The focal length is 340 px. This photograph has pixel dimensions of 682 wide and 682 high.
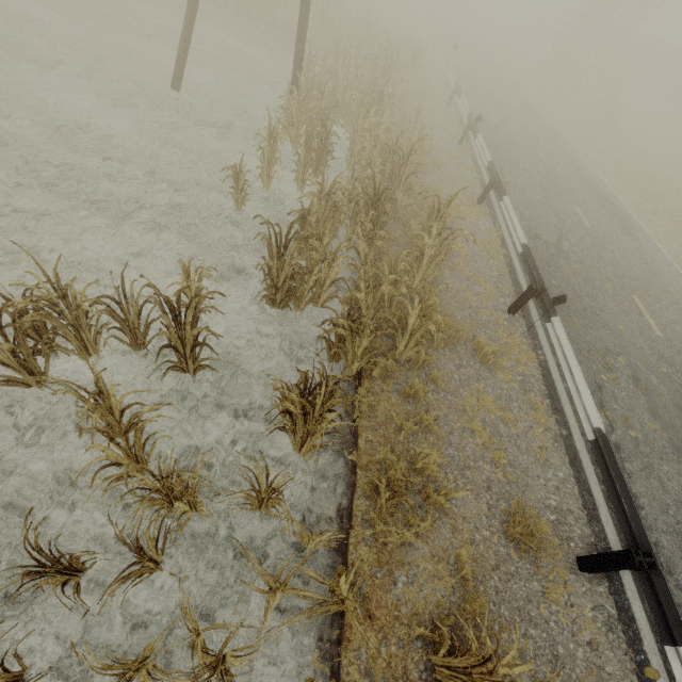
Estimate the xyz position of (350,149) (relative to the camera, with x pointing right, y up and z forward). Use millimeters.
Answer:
(271, 5723, 10203)

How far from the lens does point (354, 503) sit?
15.3ft

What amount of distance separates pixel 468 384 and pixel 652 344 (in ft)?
18.5

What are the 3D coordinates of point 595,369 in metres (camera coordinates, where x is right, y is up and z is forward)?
(5.36, -0.60, 7.20)

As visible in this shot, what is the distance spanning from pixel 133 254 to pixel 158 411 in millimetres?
3419

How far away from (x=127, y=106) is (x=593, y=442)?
13.8 meters

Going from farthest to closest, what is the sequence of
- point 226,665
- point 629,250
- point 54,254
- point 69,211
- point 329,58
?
point 329,58, point 629,250, point 69,211, point 54,254, point 226,665

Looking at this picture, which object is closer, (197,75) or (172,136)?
(172,136)

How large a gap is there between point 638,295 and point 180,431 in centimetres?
1205

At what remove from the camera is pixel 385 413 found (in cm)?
548

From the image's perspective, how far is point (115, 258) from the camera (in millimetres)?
6359

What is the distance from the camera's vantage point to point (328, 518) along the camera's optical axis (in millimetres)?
4555

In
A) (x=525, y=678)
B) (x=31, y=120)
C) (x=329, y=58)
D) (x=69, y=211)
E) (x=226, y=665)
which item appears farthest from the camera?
(x=329, y=58)

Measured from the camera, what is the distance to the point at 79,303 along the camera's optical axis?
402 centimetres

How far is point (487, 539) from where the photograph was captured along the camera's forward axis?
463cm

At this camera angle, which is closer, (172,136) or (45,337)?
(45,337)

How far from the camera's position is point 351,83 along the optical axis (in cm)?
1285

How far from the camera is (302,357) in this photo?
6062 millimetres

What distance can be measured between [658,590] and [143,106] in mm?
14967

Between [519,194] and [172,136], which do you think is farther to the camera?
[519,194]

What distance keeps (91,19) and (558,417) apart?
2008 centimetres

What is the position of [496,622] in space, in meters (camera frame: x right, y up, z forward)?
(1.85, -3.36, 4.06)

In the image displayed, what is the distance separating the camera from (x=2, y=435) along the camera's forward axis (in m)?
4.25
